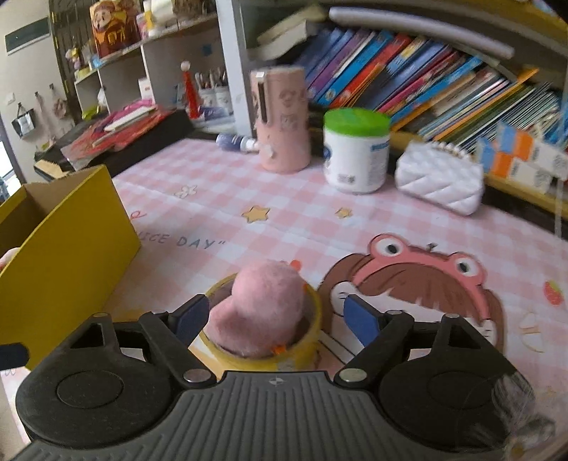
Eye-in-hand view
**Tell me how far into the scene the spot at <482, 139> sits, measured from the camera. I need it in inches.**
12.1

**For this image, determine the depth of the spot at <307, 148>. I need it in inches.**
15.8

**Checking: how far is the spot at <265, 221> from my camera right now (inches)?**
12.7

